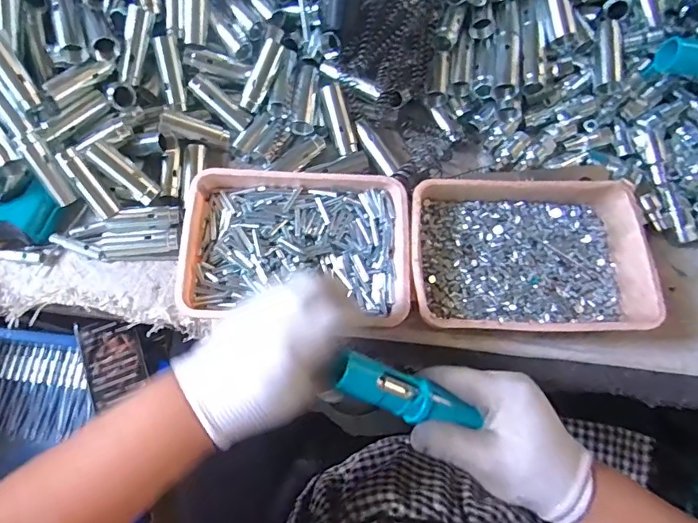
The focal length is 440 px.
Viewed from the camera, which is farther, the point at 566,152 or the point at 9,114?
the point at 566,152

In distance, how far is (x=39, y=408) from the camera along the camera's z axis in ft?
2.087

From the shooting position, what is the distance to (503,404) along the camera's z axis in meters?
0.322

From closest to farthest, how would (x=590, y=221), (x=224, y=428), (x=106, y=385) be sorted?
(x=224, y=428) → (x=590, y=221) → (x=106, y=385)

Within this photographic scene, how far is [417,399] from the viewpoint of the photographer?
32.3 centimetres

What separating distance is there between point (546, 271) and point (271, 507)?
0.344m

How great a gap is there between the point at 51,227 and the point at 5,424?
1.413 feet

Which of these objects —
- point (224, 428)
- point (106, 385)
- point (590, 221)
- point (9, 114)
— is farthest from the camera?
point (106, 385)

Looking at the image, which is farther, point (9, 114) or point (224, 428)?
point (9, 114)

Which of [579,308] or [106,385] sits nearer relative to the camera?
[579,308]

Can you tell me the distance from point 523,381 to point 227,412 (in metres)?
0.206

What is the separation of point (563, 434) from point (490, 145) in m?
0.283

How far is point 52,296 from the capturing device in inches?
15.17

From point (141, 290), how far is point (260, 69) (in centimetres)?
24.4

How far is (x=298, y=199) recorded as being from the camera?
0.418m

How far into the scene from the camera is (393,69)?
1.425ft

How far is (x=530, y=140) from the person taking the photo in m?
0.476

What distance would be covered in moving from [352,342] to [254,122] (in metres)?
0.242

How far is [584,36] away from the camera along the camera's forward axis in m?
0.462

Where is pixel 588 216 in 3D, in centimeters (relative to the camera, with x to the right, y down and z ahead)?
(23.0, -4.5, 46.1)

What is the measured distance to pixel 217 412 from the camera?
10.74 inches

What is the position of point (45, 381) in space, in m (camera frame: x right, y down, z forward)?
(-0.468, 0.184, 0.640)

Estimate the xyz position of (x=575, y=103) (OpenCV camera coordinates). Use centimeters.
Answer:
(22.8, -16.3, 47.8)
